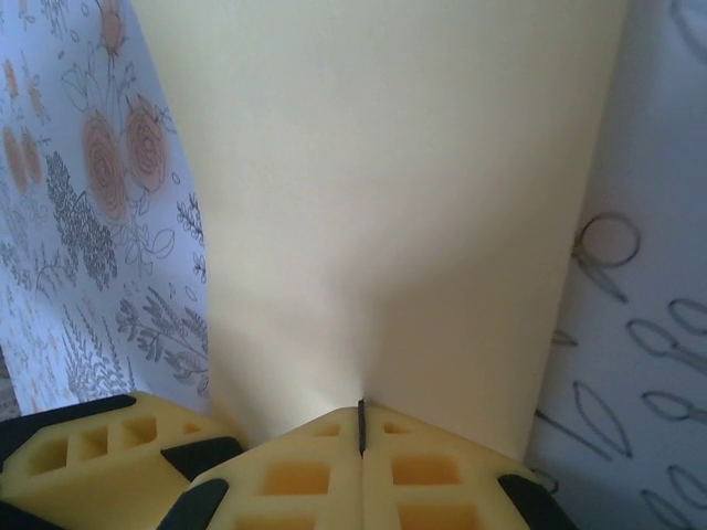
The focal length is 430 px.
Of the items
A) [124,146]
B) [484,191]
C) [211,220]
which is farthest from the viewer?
[124,146]

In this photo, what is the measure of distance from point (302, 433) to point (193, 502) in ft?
0.08

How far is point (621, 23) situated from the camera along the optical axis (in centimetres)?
4.9

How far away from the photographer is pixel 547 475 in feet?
0.23

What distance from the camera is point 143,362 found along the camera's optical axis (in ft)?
0.62

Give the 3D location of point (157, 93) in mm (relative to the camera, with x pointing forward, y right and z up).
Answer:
(124, -58, 50)

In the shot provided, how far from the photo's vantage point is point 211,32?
0.322 feet

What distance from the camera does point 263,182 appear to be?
0.323 ft

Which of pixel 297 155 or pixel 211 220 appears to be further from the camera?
pixel 211 220

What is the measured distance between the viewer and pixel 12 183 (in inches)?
11.02

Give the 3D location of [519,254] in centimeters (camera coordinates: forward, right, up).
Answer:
(6.2, 2.4, 0.1)

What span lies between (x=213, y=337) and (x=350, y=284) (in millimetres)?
67

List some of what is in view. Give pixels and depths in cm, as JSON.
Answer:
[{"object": "paper", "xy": [387, 199], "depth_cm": 7.6}]

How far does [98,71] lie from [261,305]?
10.7 centimetres

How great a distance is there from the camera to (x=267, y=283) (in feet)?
0.35

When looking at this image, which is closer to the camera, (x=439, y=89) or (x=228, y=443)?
(x=439, y=89)

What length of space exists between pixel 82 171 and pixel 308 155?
0.481ft

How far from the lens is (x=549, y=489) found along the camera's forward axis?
6.9 cm
